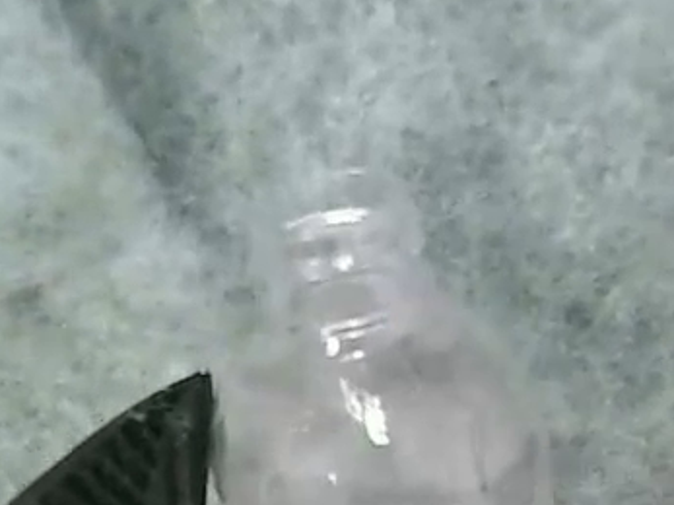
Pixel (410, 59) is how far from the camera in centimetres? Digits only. 10.9
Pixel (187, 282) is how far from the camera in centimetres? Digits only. 12.3
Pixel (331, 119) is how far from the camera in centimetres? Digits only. 11.3
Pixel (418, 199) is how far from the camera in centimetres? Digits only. 11.7
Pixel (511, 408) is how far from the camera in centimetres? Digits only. 12.9
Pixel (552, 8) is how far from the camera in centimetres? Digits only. 10.7
